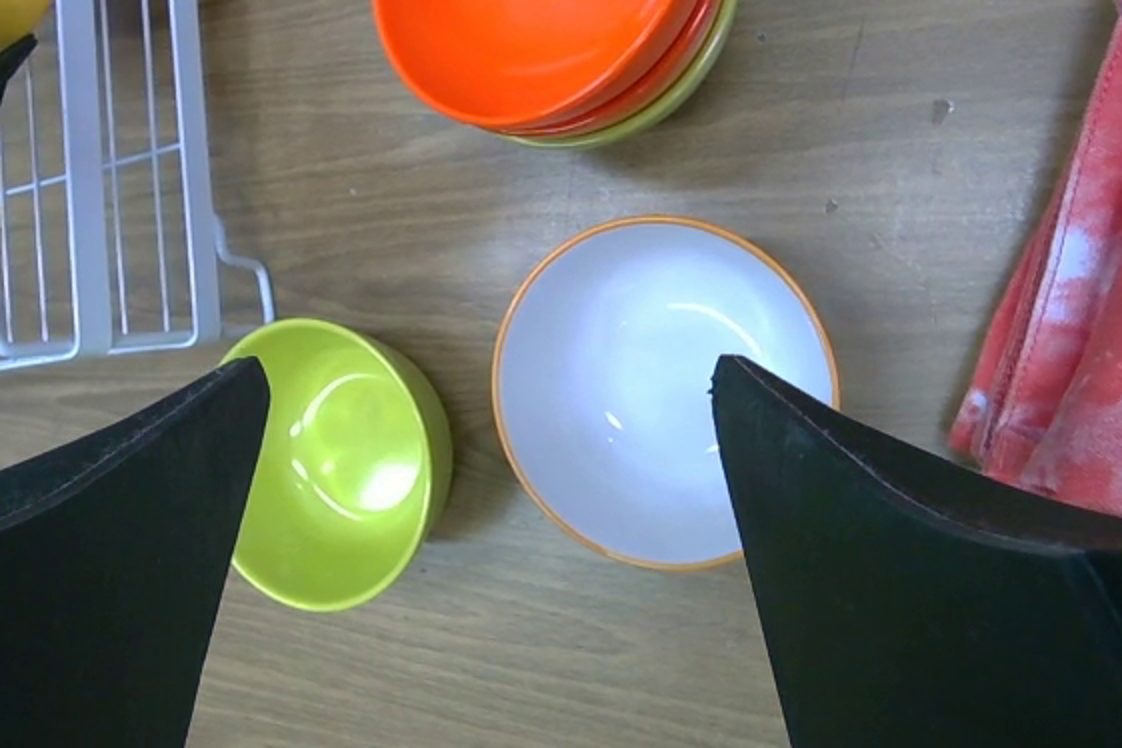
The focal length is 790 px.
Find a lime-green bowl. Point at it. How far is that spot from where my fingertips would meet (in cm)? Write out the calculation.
Where the fingertips would meet: pixel (485, 376), depth ≈ 14.9 cm
Lime-green bowl: pixel (349, 489), depth ≈ 35.1 cm
Ahead = object depth − fingertip depth = 35.1 − 14.9 = 20.2 cm
Right of the fingertips ≈ -6.9 cm
Down from the fingertips ≈ 7.7 cm
Total distance = √(ahead² + right² + down²) = √(20.2² + (-6.9)² + 7.7²) = 22.7 cm
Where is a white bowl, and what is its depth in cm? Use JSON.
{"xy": [617, 333], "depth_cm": 29.5}
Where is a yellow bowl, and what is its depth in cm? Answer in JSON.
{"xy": [679, 93], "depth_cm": 24.3}
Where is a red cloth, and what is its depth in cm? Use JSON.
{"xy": [1057, 413], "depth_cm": 20.4}
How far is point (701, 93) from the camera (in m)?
0.298
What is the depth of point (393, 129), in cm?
35.2
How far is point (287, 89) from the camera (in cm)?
37.6
